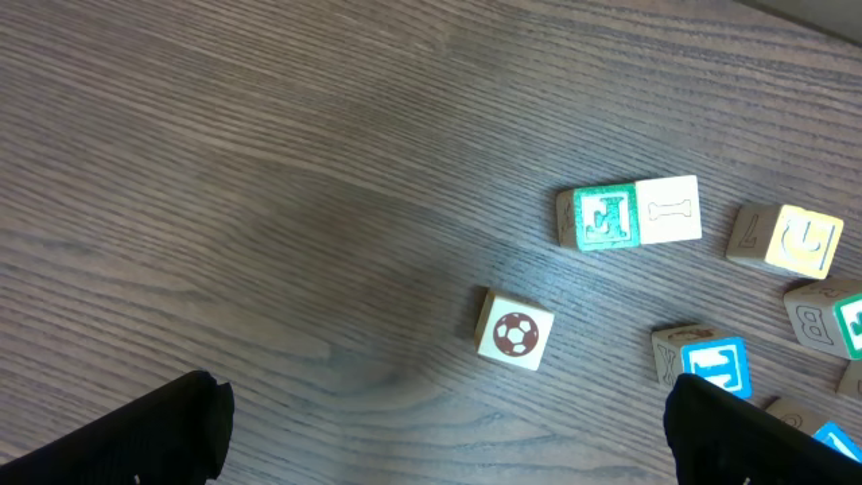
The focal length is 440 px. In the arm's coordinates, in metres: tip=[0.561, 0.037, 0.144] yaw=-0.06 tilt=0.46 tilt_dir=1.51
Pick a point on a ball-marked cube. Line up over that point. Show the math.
Ball-marked cube: at (515, 332)
Where the gripper would land: (430, 305)
Error right in the picture ~ 0.041 m
Error up in the picture ~ -0.008 m
Picture right, in the arm's axes = (cos(yaw), sin(yaw)) = (cos(-0.06), sin(-0.06)) = (0.998, -0.060)
Picture up, in the arm's axes = (-sin(yaw), cos(yaw)) = (0.060, 0.998)
Move = error right * picture right + error up * picture up = 0.041 * (0.998, -0.060) + (-0.008) * (0.060, 0.998) = (0.040, -0.010) m
Target = tip + move = (0.561, 0.037) + (0.040, -0.010) = (0.601, 0.027) m
Distance to move = sqrt(0.040**2 + (-0.010)**2) = 0.041 m
Already lined up (within 0.02 m)? 0.041 >= 0.02, so no
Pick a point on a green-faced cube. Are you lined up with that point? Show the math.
Green-faced cube: at (602, 217)
Where the gripper would land: (430, 305)
Error right in the picture ~ 0.082 m
Error up in the picture ~ 0.047 m
Picture right, in the arm's axes = (cos(yaw), sin(yaw)) = (cos(-0.06), sin(-0.06)) = (0.998, -0.060)
Picture up, in the arm's axes = (-sin(yaw), cos(yaw)) = (0.060, 0.998)
Move = error right * picture right + error up * picture up = 0.082 * (0.998, -0.060) + 0.047 * (0.060, 0.998) = (0.085, 0.042) m
Target = tip + move = (0.561, 0.037) + (0.085, 0.042) = (0.646, 0.079) m
Distance to move = sqrt(0.085**2 + 0.042**2) = 0.095 m
Lined up (within 0.02 m)? 0.095 >= 0.02, so no
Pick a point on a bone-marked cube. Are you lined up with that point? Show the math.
Bone-marked cube: at (671, 212)
Where the gripper would land: (430, 305)
Error right in the picture ~ 0.115 m
Error up in the picture ~ 0.050 m
Picture right, in the arm's axes = (cos(yaw), sin(yaw)) = (cos(-0.06), sin(-0.06)) = (0.998, -0.060)
Picture up, in the arm's axes = (-sin(yaw), cos(yaw)) = (0.060, 0.998)
Move = error right * picture right + error up * picture up = 0.115 * (0.998, -0.060) + 0.050 * (0.060, 0.998) = (0.118, 0.043) m
Target = tip + move = (0.561, 0.037) + (0.118, 0.043) = (0.679, 0.080) m
Distance to move = sqrt(0.118**2 + 0.043**2) = 0.126 m
Lined up (within 0.02 m)? 0.126 >= 0.02, so no
